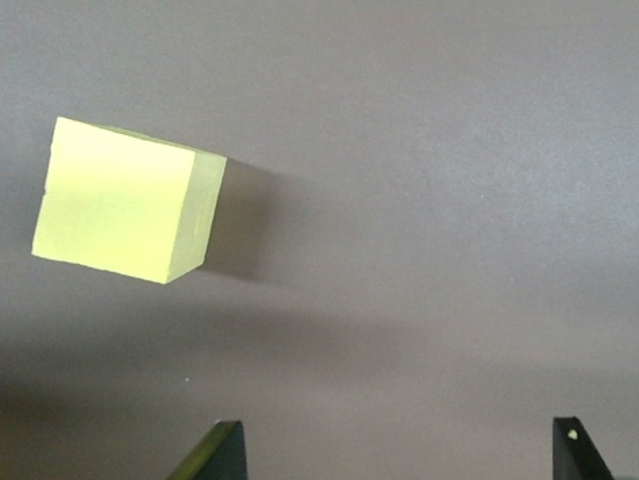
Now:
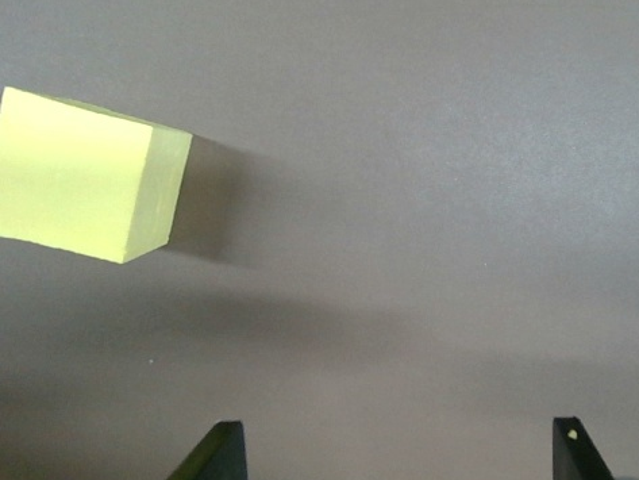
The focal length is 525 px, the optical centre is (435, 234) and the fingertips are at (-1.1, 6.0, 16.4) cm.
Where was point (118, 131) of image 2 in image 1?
[161, 156]
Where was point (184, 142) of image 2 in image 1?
[220, 165]
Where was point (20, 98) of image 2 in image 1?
[71, 127]
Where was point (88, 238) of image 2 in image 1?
[133, 260]
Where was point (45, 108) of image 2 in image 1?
[94, 137]
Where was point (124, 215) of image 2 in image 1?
[168, 238]
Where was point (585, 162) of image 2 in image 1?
[608, 178]
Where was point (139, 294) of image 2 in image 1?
[176, 312]
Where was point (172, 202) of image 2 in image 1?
[208, 223]
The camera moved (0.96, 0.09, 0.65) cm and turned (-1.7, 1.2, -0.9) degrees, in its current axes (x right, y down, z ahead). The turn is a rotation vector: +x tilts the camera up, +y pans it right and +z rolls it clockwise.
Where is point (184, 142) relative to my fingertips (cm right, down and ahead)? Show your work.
In image 1: (220, 165)
Lens distortion: small
Corrected for the turn = (220, 165) rotated by (1.7, -1.2, 0.9) degrees = (207, 145)
Parallax in x = 207 − 184 = 23 px
Pixels from centre = 207 − 435 = -228 px
Depth = (focal length × move right − pixels from centre × move ahead) ÷ parallax = (525 × 0.96 − (-228) × 0.65) ÷ 23 = (504 − (-148.2)) ÷ 23 = 652.2 ÷ 23 = 28.4 cm
Right of the camera ≈ -13.7 cm
Down from the camera ≈ -5.0 cm
From the fingertips = (right, down, depth) − fingertips = (-13.7, -5.0, 28.4) − (-1.1, 6.0, 16.4) = (-12.6, -11.0, 12.0) cm
Between the fingers? no
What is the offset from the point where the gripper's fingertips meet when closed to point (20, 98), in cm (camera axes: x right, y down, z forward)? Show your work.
In image 1: (71, 127)
Lens distortion: small
Corrected for the turn = (71, 127) rotated by (1.7, -1.2, 0.9) degrees = (54, 103)
Parallax in x = 54 − 20 = 34 px
Pixels from centre = 54 − 435 = -381 px
Depth = (focal length × move right − pixels from centre × move ahead) ÷ parallax = (525 × 0.96 − (-381) × 0.65) ÷ 34 = (504 − (-247.65)) ÷ 34 = 751.65 ÷ 34 = 22.1 cm
Right of the camera ≈ -17.7 cm
Down from the camera ≈ -5.8 cm
From the fingertips = (right, down, depth) − fingertips = (-17.7, -5.8, 22.1) − (-1.1, 6.0, 16.4) = (-16.6, -11.8, 5.7) cm
Between the fingers? no
